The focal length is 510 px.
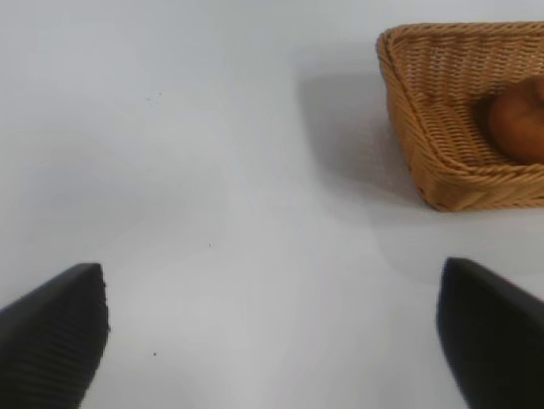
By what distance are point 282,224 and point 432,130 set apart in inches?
7.36

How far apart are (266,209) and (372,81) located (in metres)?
0.215

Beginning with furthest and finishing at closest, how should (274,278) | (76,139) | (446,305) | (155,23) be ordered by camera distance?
(155,23) → (76,139) → (274,278) → (446,305)

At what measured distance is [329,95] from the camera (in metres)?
0.548

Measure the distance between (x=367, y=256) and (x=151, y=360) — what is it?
189 mm

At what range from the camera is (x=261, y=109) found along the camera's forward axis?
1.737 feet

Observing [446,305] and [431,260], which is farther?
[431,260]

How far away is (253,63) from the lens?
0.574 metres

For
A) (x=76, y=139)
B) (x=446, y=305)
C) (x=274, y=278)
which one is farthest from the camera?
(x=76, y=139)

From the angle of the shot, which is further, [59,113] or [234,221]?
[59,113]

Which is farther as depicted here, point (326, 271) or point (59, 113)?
point (59, 113)

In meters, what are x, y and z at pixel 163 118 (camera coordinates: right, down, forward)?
(-0.109, -0.086, 0.513)

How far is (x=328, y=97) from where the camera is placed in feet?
1.792

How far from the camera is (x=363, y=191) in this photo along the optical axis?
47.3 centimetres

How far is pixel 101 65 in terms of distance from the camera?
555 mm

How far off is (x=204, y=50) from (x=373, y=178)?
0.821 feet

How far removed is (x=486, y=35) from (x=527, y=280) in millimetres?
233

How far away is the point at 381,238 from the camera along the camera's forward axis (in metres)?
0.442

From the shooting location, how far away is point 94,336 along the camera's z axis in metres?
0.110

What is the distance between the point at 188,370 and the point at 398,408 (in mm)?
148

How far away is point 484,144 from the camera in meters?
0.499

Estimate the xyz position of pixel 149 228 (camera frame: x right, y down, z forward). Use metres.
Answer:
(-0.103, 0.020, 0.434)

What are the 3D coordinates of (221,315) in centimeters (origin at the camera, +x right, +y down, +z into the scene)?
(-3.8, 8.4, 39.2)
